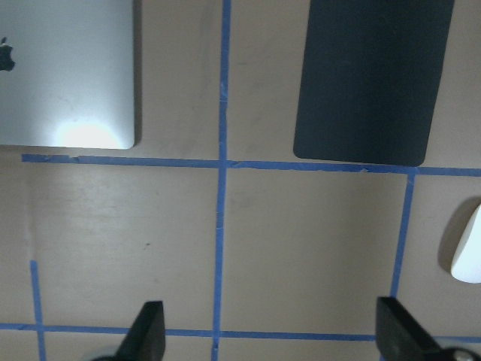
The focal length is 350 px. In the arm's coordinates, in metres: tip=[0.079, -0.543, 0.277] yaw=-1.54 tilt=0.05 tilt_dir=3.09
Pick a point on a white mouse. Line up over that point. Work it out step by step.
White mouse: pixel (467, 261)
Going straight down, the gripper lands at: (252, 191)
Offset right in the picture ~ 0.277 m
Offset up in the picture ~ -0.099 m
Picture right, in the arm's axes = (cos(yaw), sin(yaw)) = (cos(-1.54), sin(-1.54)) = (0.031, -1.000)
Picture up, in the arm's axes = (-sin(yaw), cos(yaw)) = (1.000, 0.031)
Move = offset right * picture right + offset up * picture up = 0.277 * (0.031, -1.000) + (-0.099) * (1.000, 0.031) = (-0.090, -0.280) m
Target = tip + move = (0.079, -0.543) + (-0.090, -0.280) = (-0.011, -0.823) m
Length of the move = sqrt((-0.090)**2 + (-0.280)**2) = 0.294 m
Lined up to begin with (within 0.02 m)? 0.294 >= 0.02, so no
